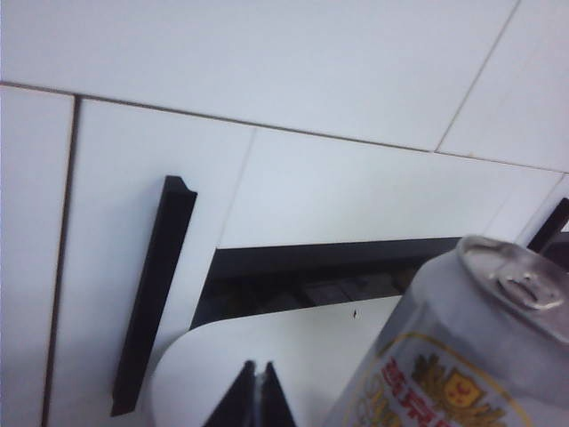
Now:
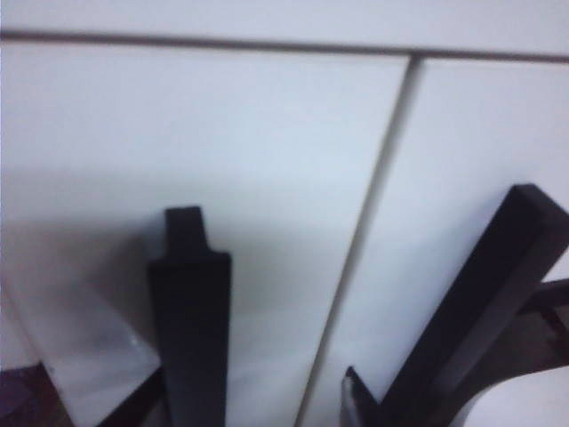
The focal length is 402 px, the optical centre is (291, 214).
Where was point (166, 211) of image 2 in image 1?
out of view
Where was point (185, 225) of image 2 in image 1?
out of view
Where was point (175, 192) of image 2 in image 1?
out of view
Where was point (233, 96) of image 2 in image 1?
out of view
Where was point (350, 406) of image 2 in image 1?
on the gripper
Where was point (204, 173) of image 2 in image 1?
out of view
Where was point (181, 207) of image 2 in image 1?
out of view
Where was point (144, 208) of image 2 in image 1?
out of view
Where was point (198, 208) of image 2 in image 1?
out of view
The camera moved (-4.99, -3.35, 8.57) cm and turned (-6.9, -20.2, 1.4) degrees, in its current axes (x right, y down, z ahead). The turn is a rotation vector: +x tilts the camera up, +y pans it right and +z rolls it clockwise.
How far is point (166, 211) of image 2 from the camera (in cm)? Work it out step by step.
Same point in image 1: out of view, so can't triangulate
Depth ~ 7.0 cm
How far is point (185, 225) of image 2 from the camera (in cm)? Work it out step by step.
Same point in image 1: out of view, so can't triangulate
Depth ~ 6.8 cm
